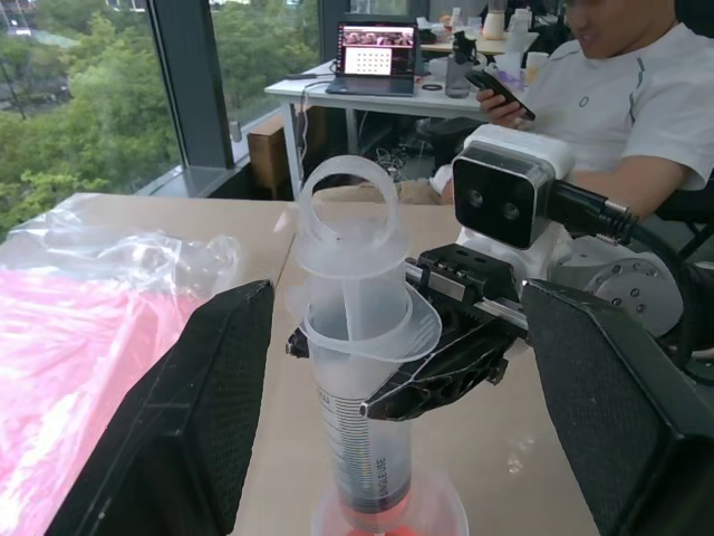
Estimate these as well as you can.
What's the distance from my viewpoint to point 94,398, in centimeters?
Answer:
Looks like 35.4 centimeters.
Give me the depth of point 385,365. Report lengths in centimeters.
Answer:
It's roughly 14.4 centimeters from the lens.
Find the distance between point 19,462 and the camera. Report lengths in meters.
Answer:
That's 0.301 meters.
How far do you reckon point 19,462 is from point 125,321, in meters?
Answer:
It's about 0.151 meters.
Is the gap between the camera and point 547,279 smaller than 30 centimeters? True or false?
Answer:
true
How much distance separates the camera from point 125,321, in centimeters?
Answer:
About 42.6 centimeters from the camera.
